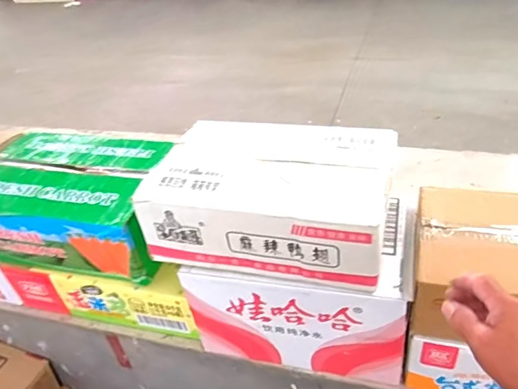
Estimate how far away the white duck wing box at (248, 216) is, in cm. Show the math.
Edge pixels: (131, 196), (383, 230)
Real span ~ 43.6 cm
Apparent span = sqrt((383 - 131)**2 + (230 - 196)**2) = 254 px
Focal length ~ 440 px
Distance = focal length * real span / apparent span = 440 * 43.6 / 254 = 75.5 cm
